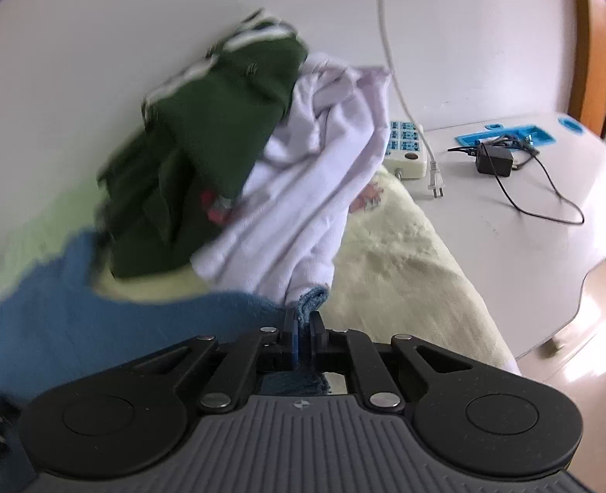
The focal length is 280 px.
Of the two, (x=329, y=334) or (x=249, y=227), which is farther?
(x=249, y=227)

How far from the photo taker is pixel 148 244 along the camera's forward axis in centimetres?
23.1

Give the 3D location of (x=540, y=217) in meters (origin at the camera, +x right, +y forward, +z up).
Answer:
(0.367, 0.334, 0.045)

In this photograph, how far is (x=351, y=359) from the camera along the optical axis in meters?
0.076

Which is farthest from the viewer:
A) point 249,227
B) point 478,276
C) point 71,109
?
point 71,109

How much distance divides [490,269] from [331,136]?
0.249 m

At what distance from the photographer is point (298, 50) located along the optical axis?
274 millimetres

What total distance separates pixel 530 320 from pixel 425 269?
202mm

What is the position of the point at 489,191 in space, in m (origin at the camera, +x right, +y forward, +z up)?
(0.302, 0.390, 0.089)

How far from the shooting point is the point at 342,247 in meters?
0.201

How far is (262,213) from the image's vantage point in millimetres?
199

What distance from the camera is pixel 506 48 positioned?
0.427 m

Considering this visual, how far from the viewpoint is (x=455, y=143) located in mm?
501

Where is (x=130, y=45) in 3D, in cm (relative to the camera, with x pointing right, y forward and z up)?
(-27.8, 31.7, 32.4)

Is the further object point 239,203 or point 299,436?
point 239,203

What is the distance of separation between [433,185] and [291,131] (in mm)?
251

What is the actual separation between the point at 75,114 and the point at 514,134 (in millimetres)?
901

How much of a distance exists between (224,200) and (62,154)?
0.482 meters

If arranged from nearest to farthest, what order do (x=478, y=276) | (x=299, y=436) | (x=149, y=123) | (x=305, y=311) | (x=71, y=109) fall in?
1. (x=299, y=436)
2. (x=305, y=311)
3. (x=149, y=123)
4. (x=478, y=276)
5. (x=71, y=109)

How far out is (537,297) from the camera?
25.9cm

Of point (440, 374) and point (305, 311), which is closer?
point (440, 374)

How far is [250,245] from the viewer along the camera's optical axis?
0.624ft

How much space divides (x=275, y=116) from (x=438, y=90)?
1.486 feet
